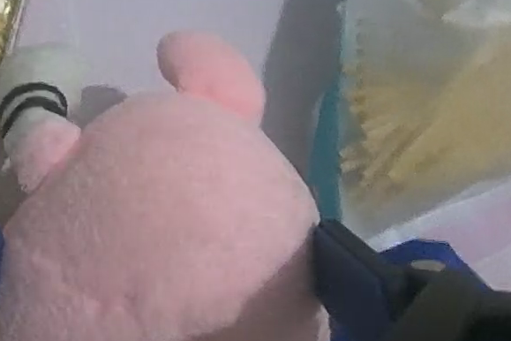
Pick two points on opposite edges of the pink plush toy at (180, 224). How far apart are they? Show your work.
Physical size ≈ 6.5 cm
Opposite edges: (6, 239), (316, 214)
Size in the image = √((316 - 6)² + (239 - 214)²) = 311 px
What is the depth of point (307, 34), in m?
0.23
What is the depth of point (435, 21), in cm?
17.8
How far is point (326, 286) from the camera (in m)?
0.12
